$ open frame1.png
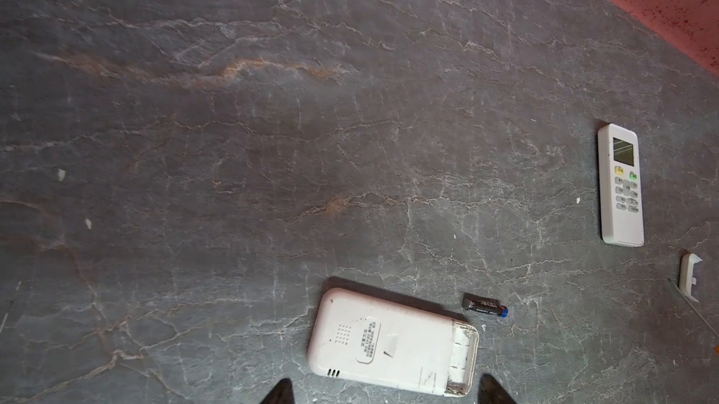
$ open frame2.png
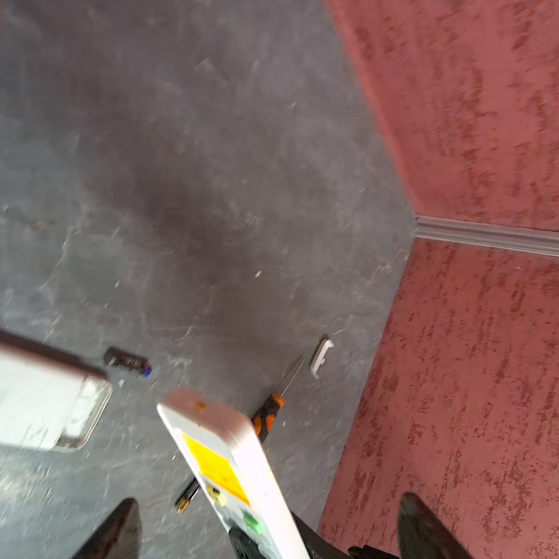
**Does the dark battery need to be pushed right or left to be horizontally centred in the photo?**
Right

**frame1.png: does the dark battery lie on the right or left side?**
Right

